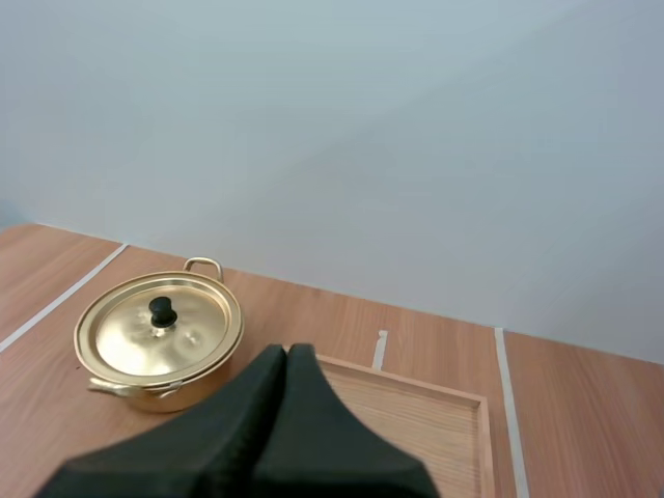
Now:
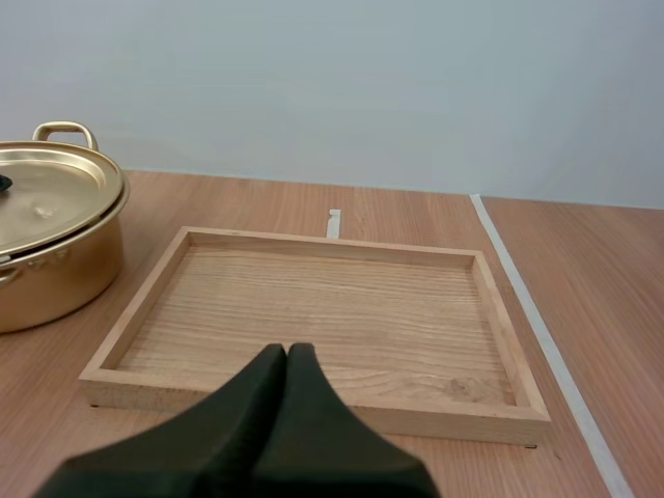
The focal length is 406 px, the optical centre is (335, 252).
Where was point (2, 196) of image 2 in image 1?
[172, 328]
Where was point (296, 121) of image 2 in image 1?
[362, 259]
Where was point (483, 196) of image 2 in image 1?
[506, 331]
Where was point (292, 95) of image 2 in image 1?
[362, 242]
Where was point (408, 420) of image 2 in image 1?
out of view
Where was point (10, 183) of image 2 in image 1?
[176, 316]
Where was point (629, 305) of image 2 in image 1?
[598, 462]
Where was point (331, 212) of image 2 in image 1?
[380, 333]
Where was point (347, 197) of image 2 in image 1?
[394, 319]
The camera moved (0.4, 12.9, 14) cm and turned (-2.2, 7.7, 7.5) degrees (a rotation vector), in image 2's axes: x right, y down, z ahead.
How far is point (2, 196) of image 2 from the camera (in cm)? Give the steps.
Match in image 1: (172, 328)
Lens distortion: small
Corrected for the turn = (172, 328) rotated by (2.2, -7.7, -7.5) degrees = (118, 342)
Disparity in y = 342 - 196 = 146 px
Pixels from centre = 342 - 252 = 90 px
Depth = (focal length · move down - pixels from centre · move ahead) / disparity = (406 · 12.9 - 90 · 14) / 146 = (5237.4 - 1260) / 146 = 3977.4 / 146 = 27.2 cm
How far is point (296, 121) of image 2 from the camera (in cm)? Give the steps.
Match in image 1: (362, 259)
Lens distortion: small
Corrected for the turn = (362, 259) rotated by (2.2, -7.7, -7.5) degrees = (307, 243)
Disparity in y = 243 - 121 = 122 px
Pixels from centre = 243 - 252 = -9 px
Depth = (focal length · move down - pixels from centre · move ahead) / disparity = (406 · 12.9 - (-9) · 14) / 122 = (5237.4 - (-126)) / 122 = 5363.4 / 122 = 44.0 cm
